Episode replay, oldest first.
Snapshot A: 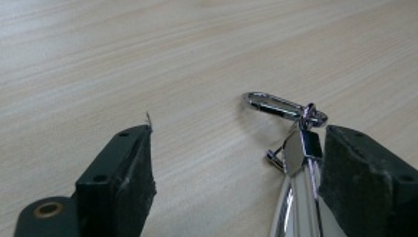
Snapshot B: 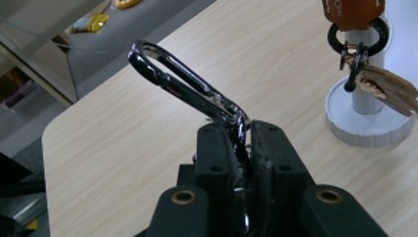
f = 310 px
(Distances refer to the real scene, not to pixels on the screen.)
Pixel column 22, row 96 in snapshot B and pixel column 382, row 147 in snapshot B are 2117 millimeters apart.
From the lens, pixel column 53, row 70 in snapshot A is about 163 millimeters away.
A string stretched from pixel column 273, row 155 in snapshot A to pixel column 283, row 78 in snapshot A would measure 59 millimeters.
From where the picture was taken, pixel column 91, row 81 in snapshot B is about 1687 millimeters away.
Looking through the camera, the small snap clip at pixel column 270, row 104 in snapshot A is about 160 millimeters away.
